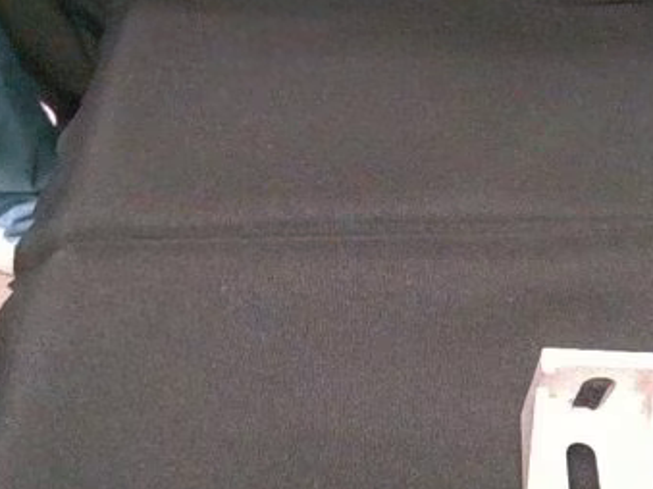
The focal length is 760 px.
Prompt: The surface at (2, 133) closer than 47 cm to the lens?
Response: No

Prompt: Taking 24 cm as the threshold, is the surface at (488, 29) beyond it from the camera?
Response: Yes

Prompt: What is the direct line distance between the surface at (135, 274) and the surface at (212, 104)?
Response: 8.9 cm

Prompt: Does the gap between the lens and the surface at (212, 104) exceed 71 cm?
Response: No

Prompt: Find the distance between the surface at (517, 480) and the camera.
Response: 21.8 cm

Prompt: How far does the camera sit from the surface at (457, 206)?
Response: 28.4 cm

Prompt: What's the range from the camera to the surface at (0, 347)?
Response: 25.8 cm

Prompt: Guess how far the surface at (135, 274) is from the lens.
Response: 26.9 cm

